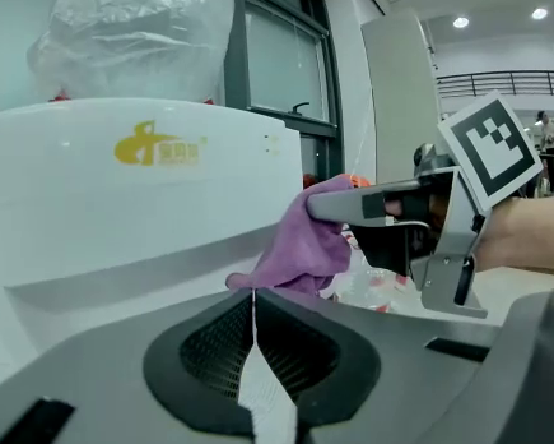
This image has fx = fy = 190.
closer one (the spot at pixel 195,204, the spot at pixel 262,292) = The spot at pixel 262,292.
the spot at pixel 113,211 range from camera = 0.090 metres.
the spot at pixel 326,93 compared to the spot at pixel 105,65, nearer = The spot at pixel 105,65.
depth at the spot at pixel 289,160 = 0.194 metres.
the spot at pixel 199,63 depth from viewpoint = 0.158 metres.
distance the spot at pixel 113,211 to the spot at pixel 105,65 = 0.137 metres.
